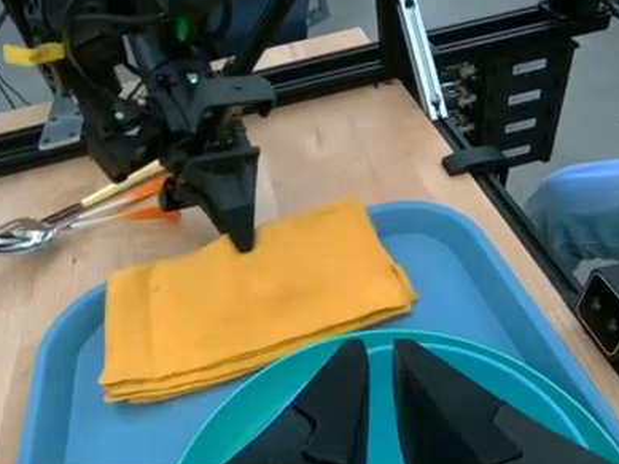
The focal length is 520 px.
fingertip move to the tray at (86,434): Left by 17.4 cm, down by 17.2 cm, forward by 19.2 cm
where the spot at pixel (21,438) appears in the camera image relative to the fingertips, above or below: Below
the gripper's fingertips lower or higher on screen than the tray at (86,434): Higher
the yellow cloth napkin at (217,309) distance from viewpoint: 40.7 cm
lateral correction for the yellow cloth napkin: Left
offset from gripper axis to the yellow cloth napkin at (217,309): Left by 9.6 cm, down by 11.6 cm
